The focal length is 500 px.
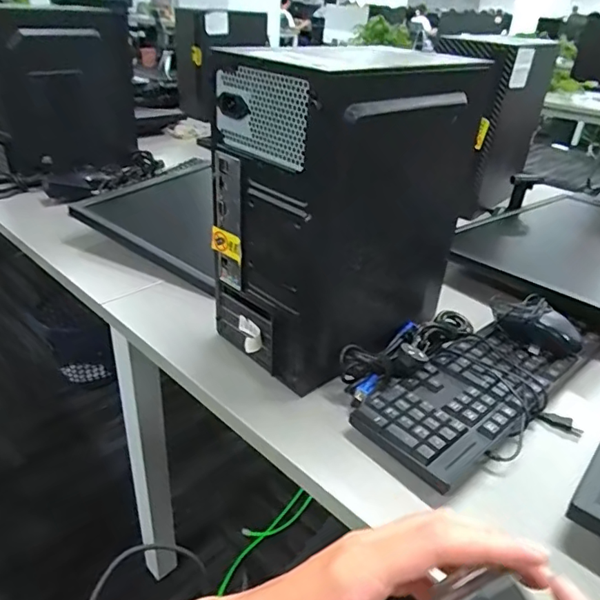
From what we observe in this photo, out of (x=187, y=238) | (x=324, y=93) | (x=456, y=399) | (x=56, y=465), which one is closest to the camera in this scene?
(x=324, y=93)

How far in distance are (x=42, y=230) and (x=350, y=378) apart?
704 millimetres

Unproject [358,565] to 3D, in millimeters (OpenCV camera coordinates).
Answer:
(28, 125, 235)

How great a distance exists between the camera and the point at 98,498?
1.26 m

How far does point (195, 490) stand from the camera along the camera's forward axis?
1349mm

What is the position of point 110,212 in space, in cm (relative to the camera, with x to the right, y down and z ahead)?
(-37.2, -17.1, 97.7)

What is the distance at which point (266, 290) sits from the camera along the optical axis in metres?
0.57

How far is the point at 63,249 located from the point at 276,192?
54.6 centimetres

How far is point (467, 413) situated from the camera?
53.4 centimetres

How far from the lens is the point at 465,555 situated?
0.22 meters

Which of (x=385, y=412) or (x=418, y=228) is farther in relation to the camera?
(x=418, y=228)

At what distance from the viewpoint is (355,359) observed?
0.57 metres

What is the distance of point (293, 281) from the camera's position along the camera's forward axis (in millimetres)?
529

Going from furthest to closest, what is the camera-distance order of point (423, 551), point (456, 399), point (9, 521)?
1. point (9, 521)
2. point (456, 399)
3. point (423, 551)

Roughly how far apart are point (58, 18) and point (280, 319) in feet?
2.70

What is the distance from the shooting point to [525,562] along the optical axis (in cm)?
21.9

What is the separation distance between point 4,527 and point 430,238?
1240 mm

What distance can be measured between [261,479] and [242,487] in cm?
5.5

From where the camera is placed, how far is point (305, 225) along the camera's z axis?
485 mm

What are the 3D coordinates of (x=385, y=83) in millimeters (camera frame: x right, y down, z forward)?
(81, -203, 470)

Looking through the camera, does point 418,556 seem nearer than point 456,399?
Yes

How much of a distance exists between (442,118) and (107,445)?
1.26 meters

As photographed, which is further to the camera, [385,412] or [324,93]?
[385,412]
